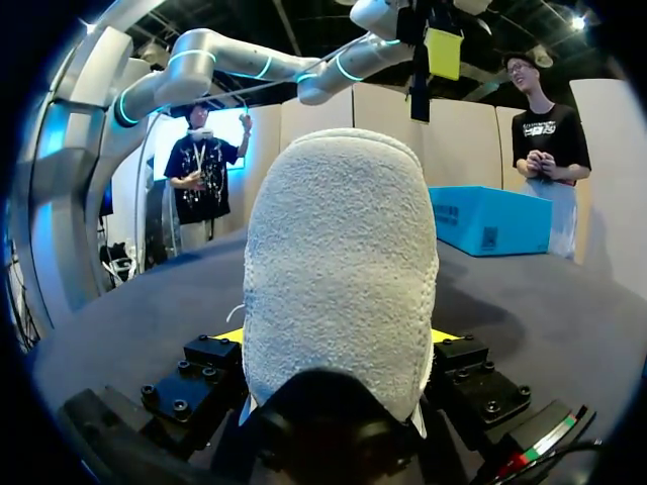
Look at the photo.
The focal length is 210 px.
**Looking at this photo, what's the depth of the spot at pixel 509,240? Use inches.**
~13.9 inches.

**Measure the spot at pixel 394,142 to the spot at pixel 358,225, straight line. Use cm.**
~3.8 centimeters.

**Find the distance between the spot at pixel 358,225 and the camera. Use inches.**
~2.5 inches.

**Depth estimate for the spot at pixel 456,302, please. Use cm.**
~20.5 centimeters.

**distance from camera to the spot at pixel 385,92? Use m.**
~1.456 meters.

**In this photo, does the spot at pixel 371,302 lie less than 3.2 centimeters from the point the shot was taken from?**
Nope.

